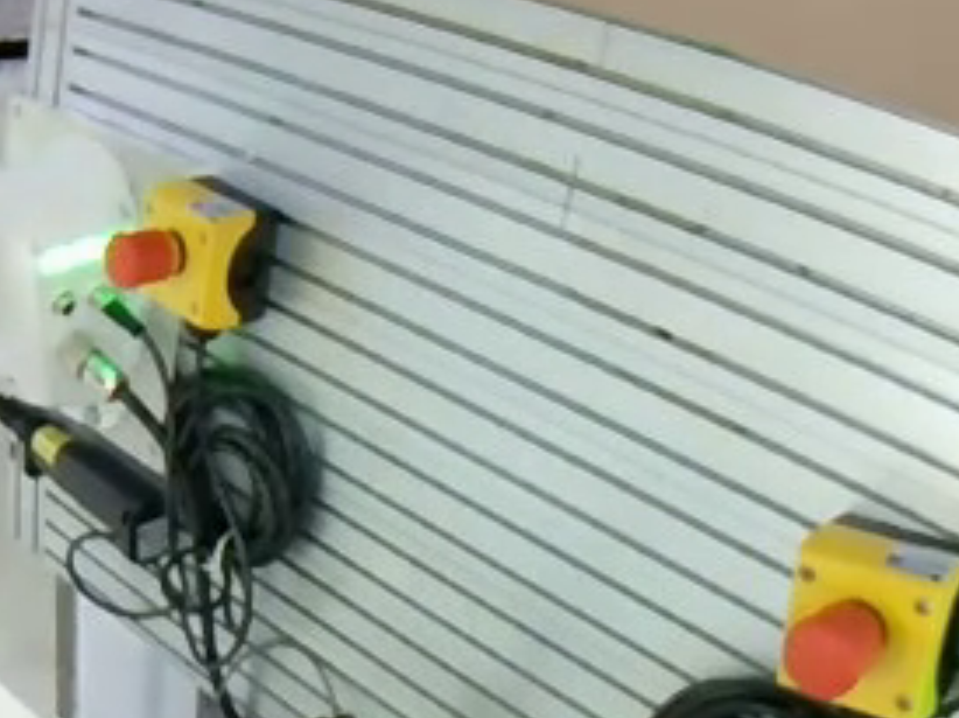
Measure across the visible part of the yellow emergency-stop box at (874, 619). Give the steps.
Physical size ≈ 7.6 cm
Edge pixels: (792, 599), (948, 638)
Size in pixels = sqrt((948 - 792)^2 + (638 - 599)^2) = 161 px
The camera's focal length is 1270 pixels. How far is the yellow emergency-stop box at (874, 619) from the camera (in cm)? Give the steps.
Depth = focal length * physical size / size in pixels = 1270 * 7.6 / 161 = 60.0 cm
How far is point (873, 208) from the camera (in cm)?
57.1
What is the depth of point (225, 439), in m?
0.87
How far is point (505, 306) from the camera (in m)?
0.72
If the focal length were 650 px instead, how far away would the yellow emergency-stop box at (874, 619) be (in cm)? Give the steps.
Depth = focal length * physical size / size in pixels = 650 * 7.6 / 161 = 30.7 cm
